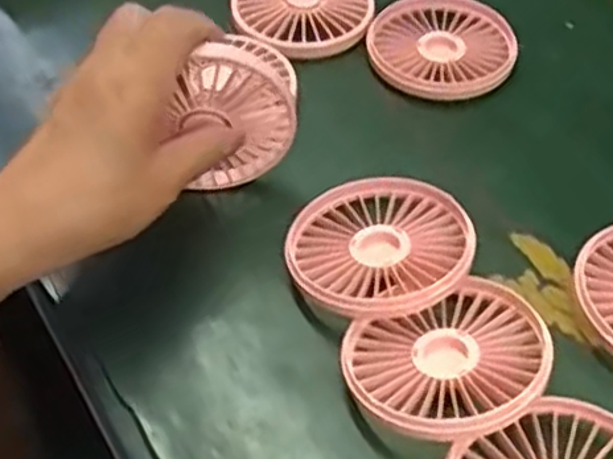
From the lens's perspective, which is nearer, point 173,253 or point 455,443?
point 455,443

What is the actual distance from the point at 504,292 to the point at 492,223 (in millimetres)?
53

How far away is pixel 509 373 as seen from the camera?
0.360 m

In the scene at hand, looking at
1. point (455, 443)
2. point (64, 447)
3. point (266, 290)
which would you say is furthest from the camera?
point (64, 447)

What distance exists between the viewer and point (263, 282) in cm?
41.4

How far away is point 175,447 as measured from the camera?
356mm

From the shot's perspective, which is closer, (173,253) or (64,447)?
(173,253)

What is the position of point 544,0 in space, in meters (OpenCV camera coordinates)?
(0.163, -0.157, 0.578)

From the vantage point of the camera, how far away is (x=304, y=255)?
414 mm

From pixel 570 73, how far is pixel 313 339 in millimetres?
248

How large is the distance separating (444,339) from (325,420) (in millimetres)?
63

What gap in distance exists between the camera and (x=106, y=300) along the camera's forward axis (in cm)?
42.4

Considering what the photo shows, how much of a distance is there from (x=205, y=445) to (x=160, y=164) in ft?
0.391

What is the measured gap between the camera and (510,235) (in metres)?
0.427

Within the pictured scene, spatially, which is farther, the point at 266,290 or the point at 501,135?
the point at 501,135

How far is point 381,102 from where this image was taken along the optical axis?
498 millimetres

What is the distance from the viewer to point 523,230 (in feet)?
1.426

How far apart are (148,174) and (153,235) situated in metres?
0.091

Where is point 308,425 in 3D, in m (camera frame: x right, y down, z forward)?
(0.001, 0.083, 0.361)

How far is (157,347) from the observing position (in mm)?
400

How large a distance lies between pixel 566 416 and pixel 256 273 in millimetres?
159

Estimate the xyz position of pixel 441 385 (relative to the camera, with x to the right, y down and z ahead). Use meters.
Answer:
(0.057, 0.066, 0.358)

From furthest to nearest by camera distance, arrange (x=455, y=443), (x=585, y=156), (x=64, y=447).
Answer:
(x=64, y=447) → (x=585, y=156) → (x=455, y=443)
